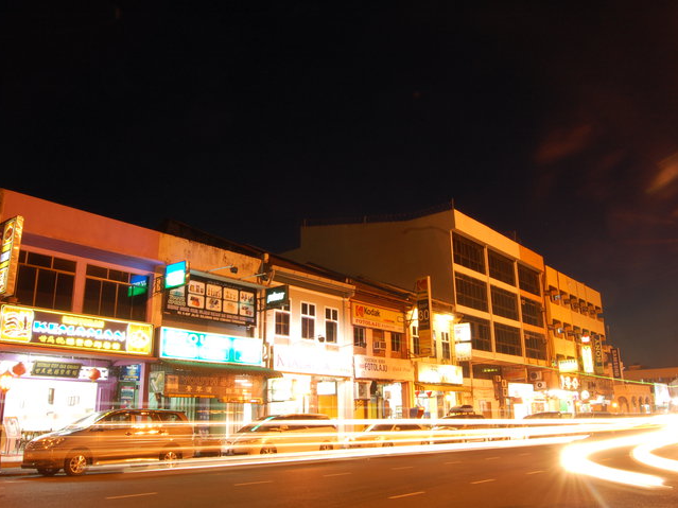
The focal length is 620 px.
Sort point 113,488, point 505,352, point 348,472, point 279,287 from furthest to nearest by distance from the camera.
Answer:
point 505,352 > point 279,287 > point 348,472 > point 113,488

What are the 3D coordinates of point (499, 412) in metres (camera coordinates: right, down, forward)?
(12.43, 12.27, 47.97)

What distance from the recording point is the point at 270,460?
19.7 metres

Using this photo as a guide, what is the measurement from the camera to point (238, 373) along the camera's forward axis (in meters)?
25.7

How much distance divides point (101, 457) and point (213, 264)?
1107 centimetres

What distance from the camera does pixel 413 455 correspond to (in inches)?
925

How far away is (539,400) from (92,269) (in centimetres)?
4305

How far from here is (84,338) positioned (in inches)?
827

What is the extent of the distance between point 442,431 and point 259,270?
10906 mm

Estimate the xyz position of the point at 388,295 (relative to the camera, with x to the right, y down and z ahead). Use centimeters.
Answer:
(289, 239, 3588)

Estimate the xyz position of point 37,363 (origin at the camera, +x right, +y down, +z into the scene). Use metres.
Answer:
(-10.26, 3.73, 21.45)

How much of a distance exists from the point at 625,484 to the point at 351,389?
69.8ft

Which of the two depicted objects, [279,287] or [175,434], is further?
[279,287]

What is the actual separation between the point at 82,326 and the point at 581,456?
54.8ft

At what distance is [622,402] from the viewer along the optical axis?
74658mm

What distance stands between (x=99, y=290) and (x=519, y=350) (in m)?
37.9

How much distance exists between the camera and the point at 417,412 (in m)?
33.8

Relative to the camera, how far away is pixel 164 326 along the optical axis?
2399cm

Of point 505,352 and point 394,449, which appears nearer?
point 394,449

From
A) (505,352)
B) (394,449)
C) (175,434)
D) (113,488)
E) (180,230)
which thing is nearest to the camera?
(113,488)

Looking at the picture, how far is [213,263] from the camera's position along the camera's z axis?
2633cm

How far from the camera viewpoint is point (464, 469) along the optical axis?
16147 mm

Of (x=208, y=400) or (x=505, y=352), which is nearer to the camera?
(x=208, y=400)
